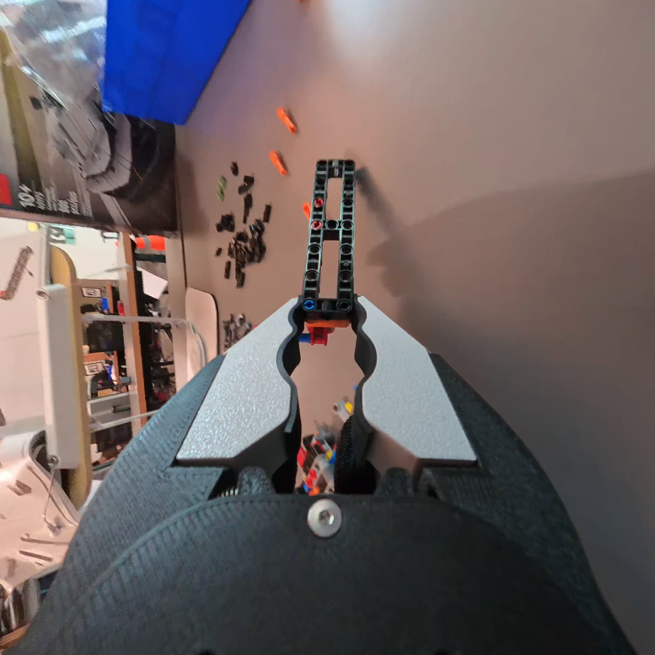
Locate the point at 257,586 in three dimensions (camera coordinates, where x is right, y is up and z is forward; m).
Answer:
(-0.011, -0.039, 0.042)

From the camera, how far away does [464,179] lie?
122 millimetres

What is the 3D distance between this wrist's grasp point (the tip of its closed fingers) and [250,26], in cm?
29.3

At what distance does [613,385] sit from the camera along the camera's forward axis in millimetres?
90

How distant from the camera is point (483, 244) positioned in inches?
4.63

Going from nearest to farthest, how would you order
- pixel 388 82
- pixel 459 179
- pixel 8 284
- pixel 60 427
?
pixel 459 179 < pixel 388 82 < pixel 60 427 < pixel 8 284

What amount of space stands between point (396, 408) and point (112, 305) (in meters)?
4.29

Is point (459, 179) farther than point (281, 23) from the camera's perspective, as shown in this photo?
No

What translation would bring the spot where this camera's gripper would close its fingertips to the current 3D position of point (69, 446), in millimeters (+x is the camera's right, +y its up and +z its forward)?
(-294, -151, 161)

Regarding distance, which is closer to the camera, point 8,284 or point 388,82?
point 388,82

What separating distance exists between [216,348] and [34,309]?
8.13 inches

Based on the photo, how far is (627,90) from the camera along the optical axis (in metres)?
0.08

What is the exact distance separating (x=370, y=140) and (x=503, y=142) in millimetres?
76

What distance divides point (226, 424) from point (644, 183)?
0.14 meters

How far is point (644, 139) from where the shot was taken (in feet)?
0.27

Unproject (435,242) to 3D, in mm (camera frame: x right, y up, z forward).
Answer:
(52, 41, 134)

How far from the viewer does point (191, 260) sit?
472mm

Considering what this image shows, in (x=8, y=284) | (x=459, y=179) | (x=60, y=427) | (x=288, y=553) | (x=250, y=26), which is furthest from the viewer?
(x=8, y=284)

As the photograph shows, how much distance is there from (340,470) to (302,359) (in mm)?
140

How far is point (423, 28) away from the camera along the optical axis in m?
0.13

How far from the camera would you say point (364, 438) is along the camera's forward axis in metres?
0.07

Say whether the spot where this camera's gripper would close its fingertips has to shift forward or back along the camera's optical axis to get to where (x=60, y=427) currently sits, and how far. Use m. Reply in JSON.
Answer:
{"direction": "forward", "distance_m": 0.156}

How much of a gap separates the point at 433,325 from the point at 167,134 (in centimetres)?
59.9

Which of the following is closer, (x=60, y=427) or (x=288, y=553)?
(x=288, y=553)

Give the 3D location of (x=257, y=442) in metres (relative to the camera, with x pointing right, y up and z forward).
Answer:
(-0.017, -0.028, 0.066)

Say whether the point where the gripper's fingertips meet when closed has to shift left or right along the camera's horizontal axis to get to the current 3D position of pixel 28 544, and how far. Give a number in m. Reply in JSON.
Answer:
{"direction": "left", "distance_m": 0.380}

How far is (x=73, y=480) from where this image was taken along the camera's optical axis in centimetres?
31.9
